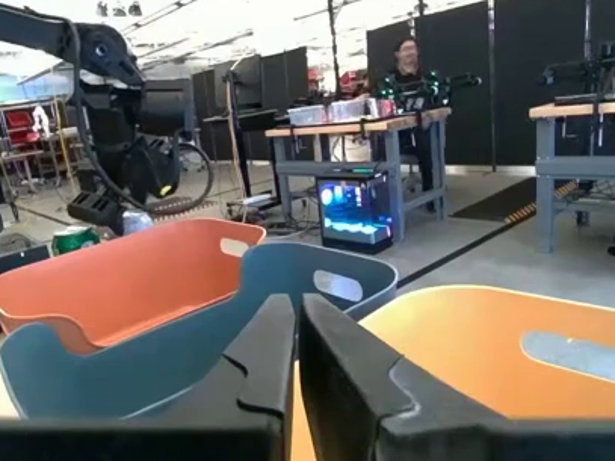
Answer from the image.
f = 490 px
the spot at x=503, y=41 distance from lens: 462.4 cm.
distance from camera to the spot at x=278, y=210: 467.6 cm.
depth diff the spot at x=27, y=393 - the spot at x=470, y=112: -469.2 cm.
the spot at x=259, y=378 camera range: 6.8 cm.
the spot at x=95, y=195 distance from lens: 59.7 cm.
